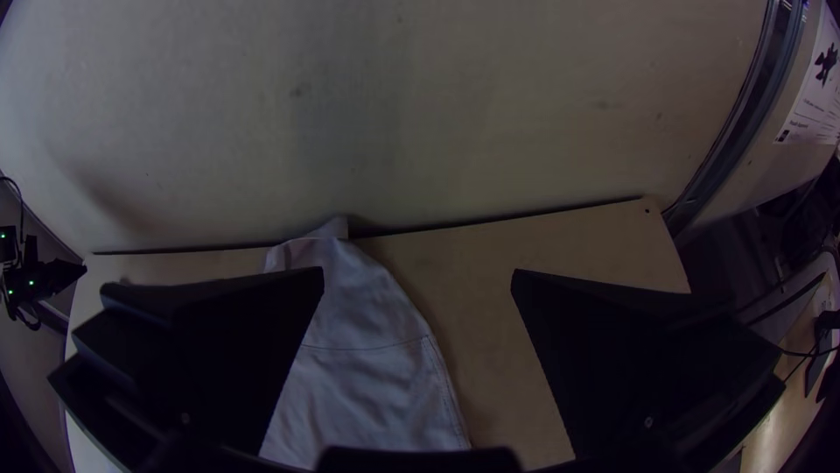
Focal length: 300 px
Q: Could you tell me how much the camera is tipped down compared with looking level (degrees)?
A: 60 degrees
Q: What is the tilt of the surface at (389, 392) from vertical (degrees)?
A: 90 degrees
